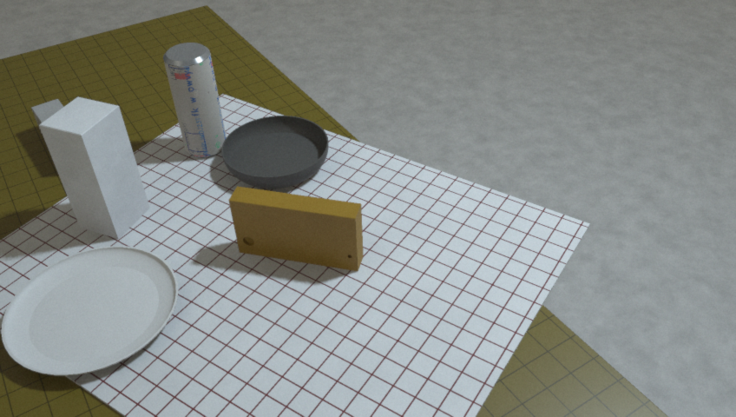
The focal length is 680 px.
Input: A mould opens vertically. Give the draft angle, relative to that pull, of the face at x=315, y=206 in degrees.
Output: 90
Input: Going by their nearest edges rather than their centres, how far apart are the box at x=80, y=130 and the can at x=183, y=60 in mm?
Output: 99
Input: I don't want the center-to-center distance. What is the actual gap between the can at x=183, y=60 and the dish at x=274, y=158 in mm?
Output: 10
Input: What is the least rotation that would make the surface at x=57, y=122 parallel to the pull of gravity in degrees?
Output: 90
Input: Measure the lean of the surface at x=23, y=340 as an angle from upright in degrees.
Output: 73
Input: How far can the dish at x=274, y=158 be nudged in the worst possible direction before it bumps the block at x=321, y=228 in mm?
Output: 73
